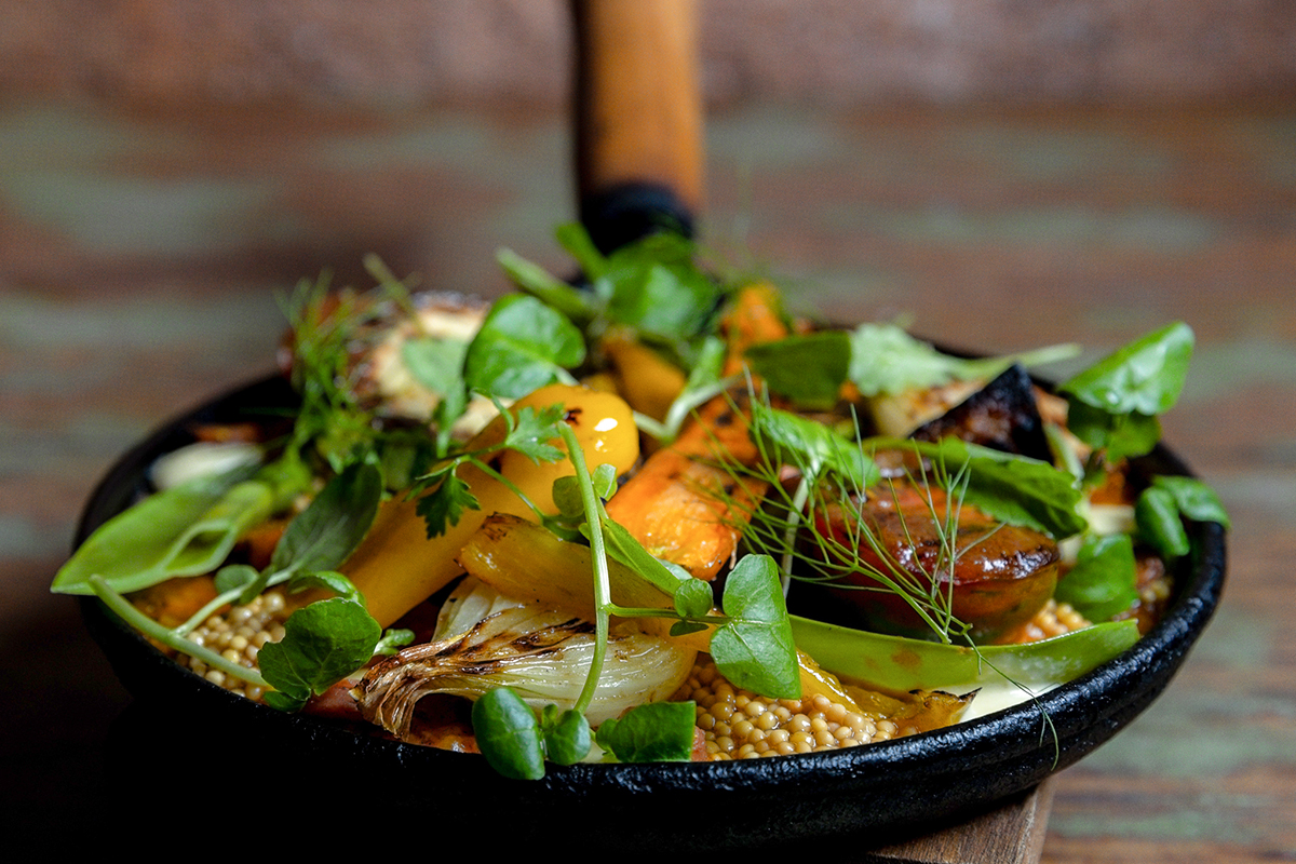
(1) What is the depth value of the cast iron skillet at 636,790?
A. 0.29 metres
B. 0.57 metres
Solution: A
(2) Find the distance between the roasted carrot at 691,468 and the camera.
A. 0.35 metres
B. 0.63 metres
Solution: A
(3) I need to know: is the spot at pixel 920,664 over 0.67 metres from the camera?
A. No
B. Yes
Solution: A
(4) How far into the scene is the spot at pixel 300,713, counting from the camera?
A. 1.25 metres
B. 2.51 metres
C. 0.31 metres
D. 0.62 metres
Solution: C
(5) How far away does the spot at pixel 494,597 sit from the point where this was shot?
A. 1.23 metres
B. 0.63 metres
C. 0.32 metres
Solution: C
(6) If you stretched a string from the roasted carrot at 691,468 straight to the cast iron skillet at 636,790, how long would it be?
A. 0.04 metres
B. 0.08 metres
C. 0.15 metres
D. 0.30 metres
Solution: B
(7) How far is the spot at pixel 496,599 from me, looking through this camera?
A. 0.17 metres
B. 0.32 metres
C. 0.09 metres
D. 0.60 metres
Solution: B
